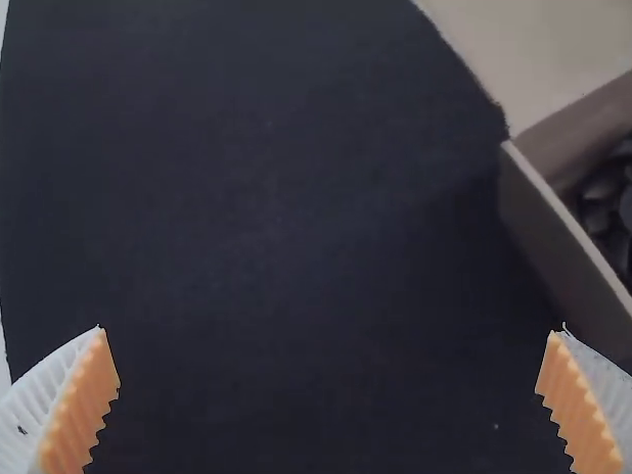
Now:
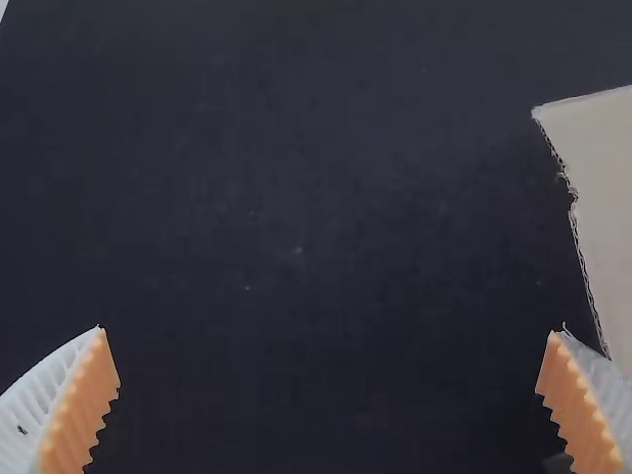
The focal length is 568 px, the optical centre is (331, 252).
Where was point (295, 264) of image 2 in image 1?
[272, 127]
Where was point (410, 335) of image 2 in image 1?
[367, 151]
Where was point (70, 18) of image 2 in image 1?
[60, 24]
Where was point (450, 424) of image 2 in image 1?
[413, 205]
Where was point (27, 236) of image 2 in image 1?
[59, 175]
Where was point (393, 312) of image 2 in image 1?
[351, 139]
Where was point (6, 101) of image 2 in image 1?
[20, 94]
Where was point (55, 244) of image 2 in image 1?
[84, 172]
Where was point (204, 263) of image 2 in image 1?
[204, 145]
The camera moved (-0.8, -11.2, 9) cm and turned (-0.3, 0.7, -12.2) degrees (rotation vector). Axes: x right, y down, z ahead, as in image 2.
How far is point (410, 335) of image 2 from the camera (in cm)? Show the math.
In image 1: (367, 151)
Lens distortion: small
Without the rotation = (367, 151) rotated by (0.3, -0.7, 12.2) degrees = (381, 157)
Shift in y = 157 − 335 = -178 px
Pixels from centre = 157 − 252 = -95 px
Depth = (focal length × move down − pixels from centre × move ahead) ÷ shift = (568 × (-11.2) − (-95) × 9) ÷ (-178) = (-6361.6 − (-855)) ÷ (-178) = -5506.6 ÷ (-178) = 30.9 cm
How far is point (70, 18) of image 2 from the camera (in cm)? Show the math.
In image 1: (60, 24)
Lens distortion: too large to triangulate
Depth ≈ 47.0 cm
